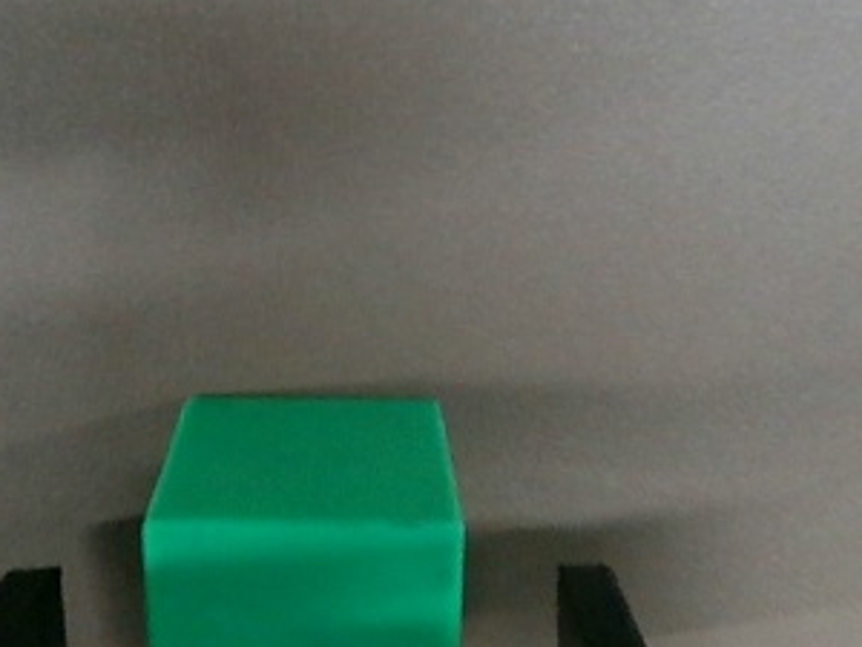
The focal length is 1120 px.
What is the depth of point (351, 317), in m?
0.148
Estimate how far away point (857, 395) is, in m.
0.152
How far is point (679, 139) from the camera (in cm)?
14.3
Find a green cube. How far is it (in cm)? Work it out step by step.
Location: (303, 542)
Edges: (147, 590), (461, 590)
Size in the image = 461 - 147 = 314 px
True size ≈ 3.5 cm
Distance = focal length * true size / size in the image = 1120 * 3.5 / 314 = 12.5 cm
